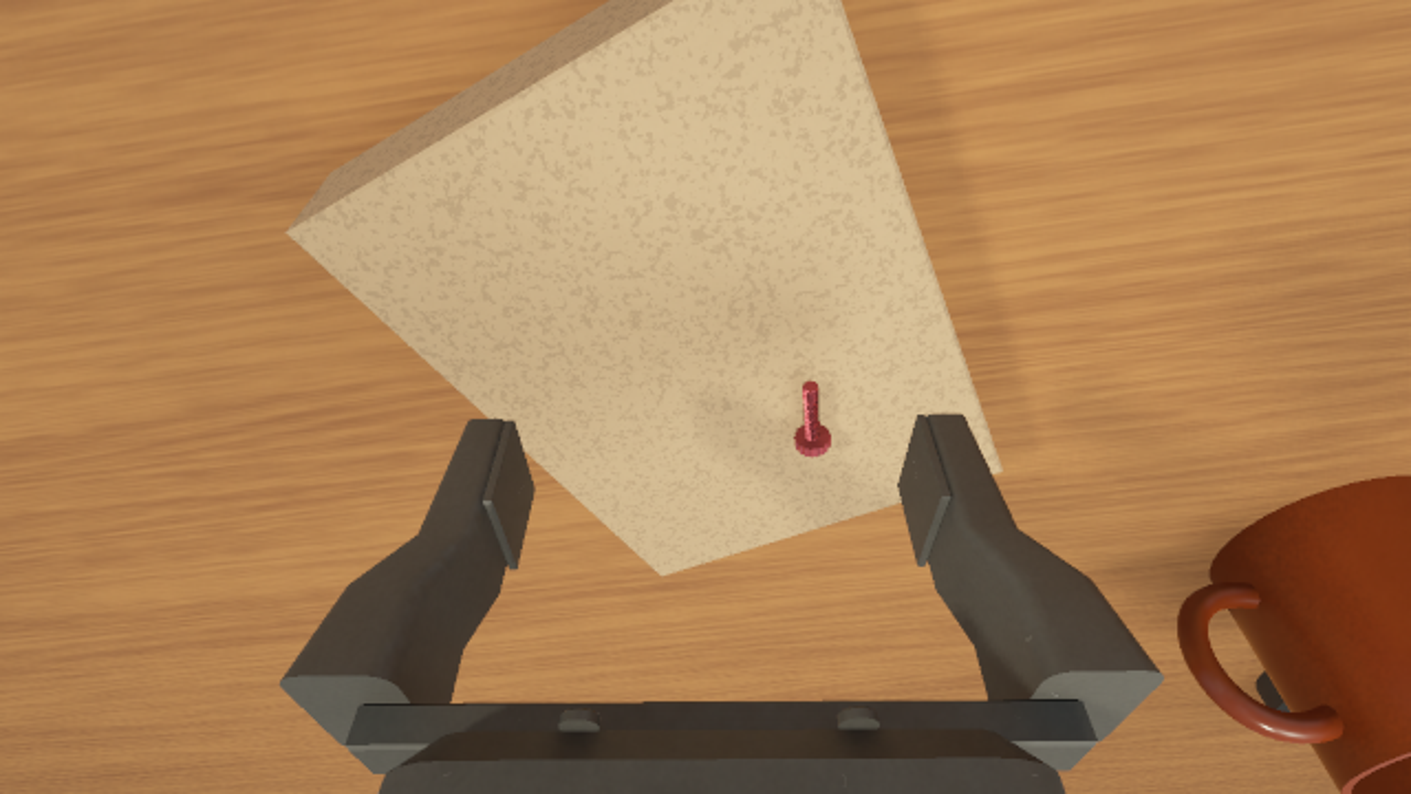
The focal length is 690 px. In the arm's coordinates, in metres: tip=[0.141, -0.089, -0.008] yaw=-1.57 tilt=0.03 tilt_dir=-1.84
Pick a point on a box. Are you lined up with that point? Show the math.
Box: at (666, 270)
Spot straight below the gripper: (708, 318)
Offset right in the image ≈ -0.009 m
Offset up in the image ≈ 0.014 m
Image right, in the arm's axes = (cos(yaw), sin(yaw)) = (cos(-1.57), sin(-1.57)) = (0.001, -1.000)
Image up, in the arm's axes = (-sin(yaw), cos(yaw)) = (1.000, 0.001)
Move = offset right × image right + offset up × image up = -0.009 × (0.001, -1.000) + 0.014 × (1.000, 0.001) = (0.014, 0.009) m
New position = tip + move = (0.141, -0.089) + (0.014, 0.009) = (0.155, -0.080) m
Length of the move = √(0.014² + 0.009²) = 0.017 m
Lined up (within 0.02 m)? 0.017 < 0.02, so yes
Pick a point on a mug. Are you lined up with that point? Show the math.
Mug: at (1321, 629)
Spot straight below the gripper: (708, 318)
Offset right in the image ≈ 0.213 m
Offset up in the image ≈ -0.135 m
Image right, in the arm's axes = (cos(yaw), sin(yaw)) = (cos(-1.57), sin(-1.57)) = (0.001, -1.000)
Image up, in the arm's axes = (-sin(yaw), cos(yaw)) = (1.000, 0.001)
Move = offset right × image right + offset up × image up = 0.213 × (0.001, -1.000) + (-0.135) × (1.000, 0.001) = (-0.135, -0.213) m
New position = tip + move = (0.141, -0.089) + (-0.135, -0.213) = (0.006, -0.302) m
Length of the move = √((-0.135)² + (-0.213)²) = 0.252 m
Lined up (within 0.02 m)? 0.252 ≥ 0.02, so no
